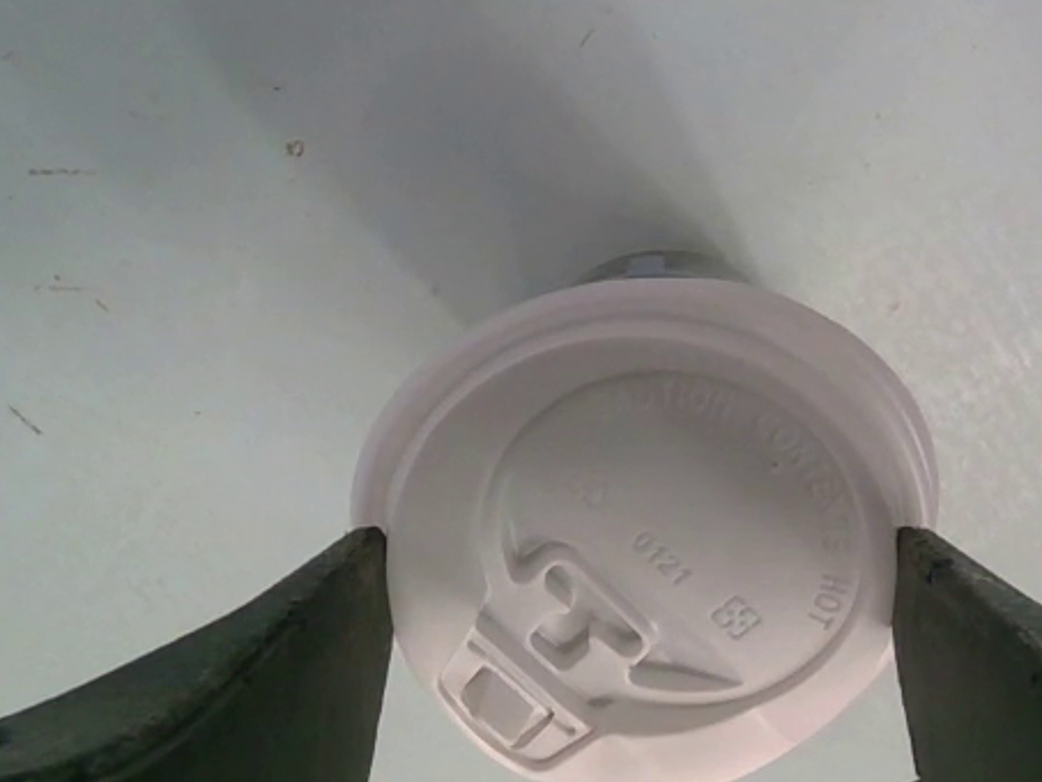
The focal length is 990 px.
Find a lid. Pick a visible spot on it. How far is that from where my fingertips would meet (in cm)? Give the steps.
Where the fingertips would meet: pixel (645, 549), depth: about 14.9 cm
Lid: pixel (647, 472), depth: about 14.4 cm
Forward = object depth - fingertip depth = 14.4 - 14.9 = -0.5 cm
Right of the fingertips: about 0.0 cm
Down from the fingertips: about -1.2 cm
Straight-line distance = sqrt(forward^2 + right^2 + down^2) = sqrt((-0.5)^2 + 0.0^2 + (-1.2)^2) = 1.3 cm
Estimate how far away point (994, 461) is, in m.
0.266
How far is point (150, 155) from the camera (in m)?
0.236
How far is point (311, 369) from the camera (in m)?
0.254
